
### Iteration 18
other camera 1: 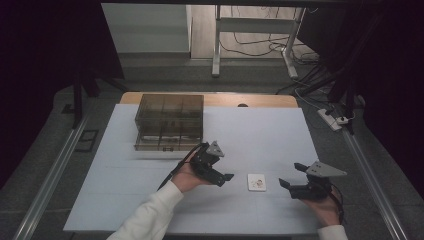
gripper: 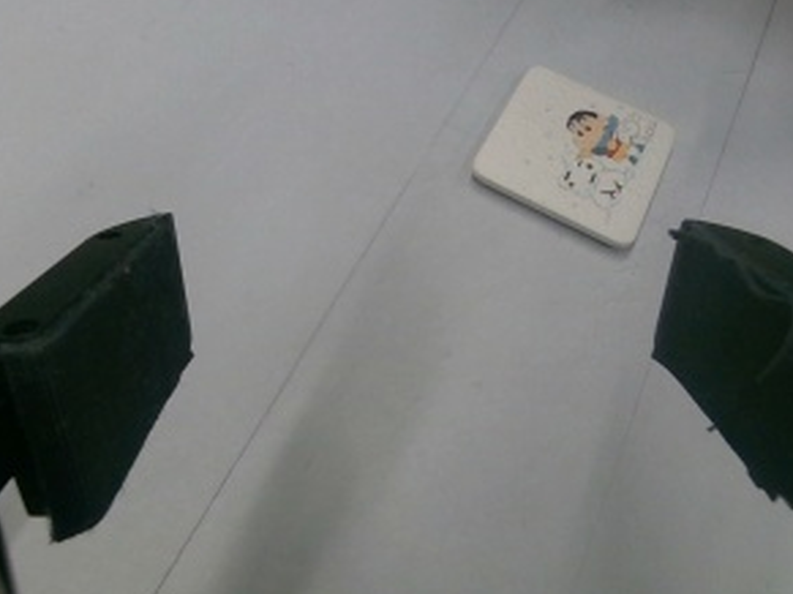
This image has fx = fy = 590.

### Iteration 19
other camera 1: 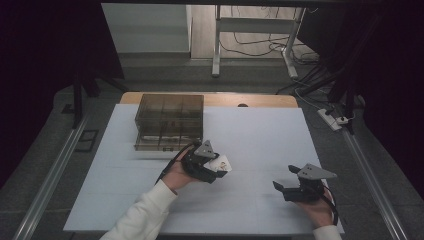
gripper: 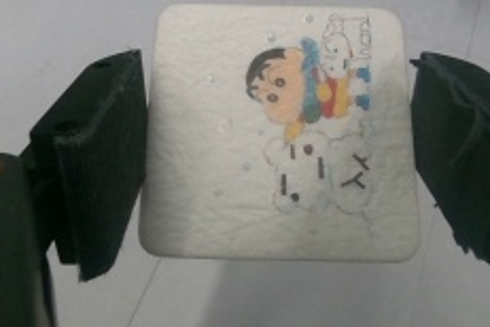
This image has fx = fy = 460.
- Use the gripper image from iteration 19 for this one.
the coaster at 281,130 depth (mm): 91
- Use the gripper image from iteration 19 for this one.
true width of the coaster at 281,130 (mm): 53
